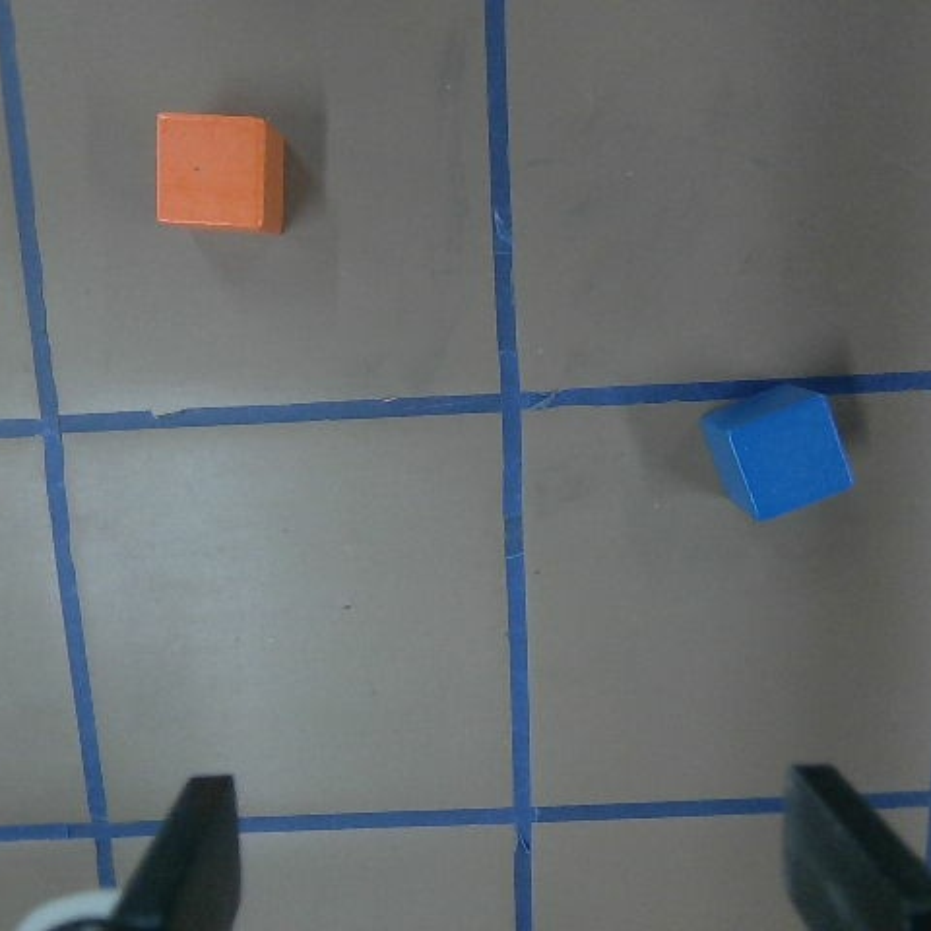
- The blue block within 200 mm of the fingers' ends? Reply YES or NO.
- NO.
